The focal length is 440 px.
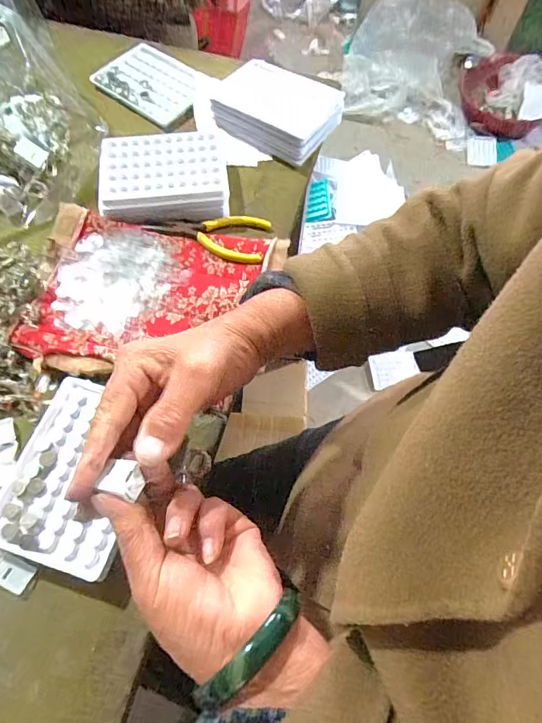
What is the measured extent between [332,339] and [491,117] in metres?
1.676

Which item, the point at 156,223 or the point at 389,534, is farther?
the point at 156,223

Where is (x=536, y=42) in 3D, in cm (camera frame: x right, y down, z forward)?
(85.9, -103.0, 141.3)

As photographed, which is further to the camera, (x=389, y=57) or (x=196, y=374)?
(x=389, y=57)

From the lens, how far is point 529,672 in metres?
0.153

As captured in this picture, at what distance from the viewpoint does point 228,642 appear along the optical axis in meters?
0.215

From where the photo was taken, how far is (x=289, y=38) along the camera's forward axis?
177.9 centimetres

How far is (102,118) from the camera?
0.520 m

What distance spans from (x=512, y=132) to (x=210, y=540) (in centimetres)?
179.2

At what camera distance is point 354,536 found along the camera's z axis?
20.5 cm

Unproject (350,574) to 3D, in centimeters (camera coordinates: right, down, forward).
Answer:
(3.6, 9.7, 20.0)

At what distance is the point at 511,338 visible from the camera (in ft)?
0.576

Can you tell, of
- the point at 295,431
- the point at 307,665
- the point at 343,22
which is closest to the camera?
the point at 307,665

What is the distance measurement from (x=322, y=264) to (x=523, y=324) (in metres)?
0.150

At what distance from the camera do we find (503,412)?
17.8 centimetres

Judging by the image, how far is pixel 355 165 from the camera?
101.2 cm

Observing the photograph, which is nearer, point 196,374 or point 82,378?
point 196,374

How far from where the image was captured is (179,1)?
654 mm

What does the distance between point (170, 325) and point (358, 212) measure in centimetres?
81.1

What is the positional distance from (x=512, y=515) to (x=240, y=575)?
14.3cm

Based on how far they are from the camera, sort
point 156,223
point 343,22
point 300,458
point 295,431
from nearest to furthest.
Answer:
point 156,223
point 300,458
point 295,431
point 343,22

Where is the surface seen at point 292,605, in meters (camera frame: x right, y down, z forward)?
(0.012, 0.133, 0.239)

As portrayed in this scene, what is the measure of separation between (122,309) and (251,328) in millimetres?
167
